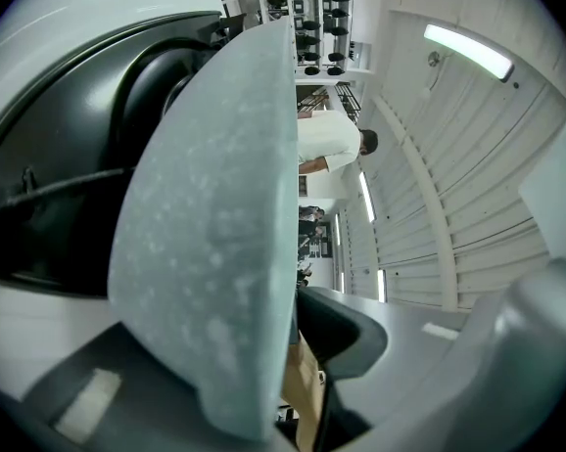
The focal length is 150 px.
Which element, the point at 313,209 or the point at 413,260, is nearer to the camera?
the point at 413,260

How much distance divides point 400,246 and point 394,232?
0.356m

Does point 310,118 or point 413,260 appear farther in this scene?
point 413,260

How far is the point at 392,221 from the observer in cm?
273.0

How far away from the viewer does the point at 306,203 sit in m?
5.629

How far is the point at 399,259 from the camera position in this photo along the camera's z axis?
2.463 meters

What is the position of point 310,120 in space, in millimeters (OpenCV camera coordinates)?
(202, -748, 899)

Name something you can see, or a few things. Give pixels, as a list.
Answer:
- speckled pan (204,253)

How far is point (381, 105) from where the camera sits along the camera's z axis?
7.432 ft

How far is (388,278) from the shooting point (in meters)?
2.784

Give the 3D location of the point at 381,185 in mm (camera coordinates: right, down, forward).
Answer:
(2377, -955, 3105)

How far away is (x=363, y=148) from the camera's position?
1054 millimetres

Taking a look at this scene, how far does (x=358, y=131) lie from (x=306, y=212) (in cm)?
291.5

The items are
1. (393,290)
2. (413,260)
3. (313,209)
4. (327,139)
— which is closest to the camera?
(327,139)

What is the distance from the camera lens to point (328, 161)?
3.141 feet

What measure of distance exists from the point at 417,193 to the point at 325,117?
2.205 meters

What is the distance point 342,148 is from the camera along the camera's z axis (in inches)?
35.60

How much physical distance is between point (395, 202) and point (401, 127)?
145.7cm
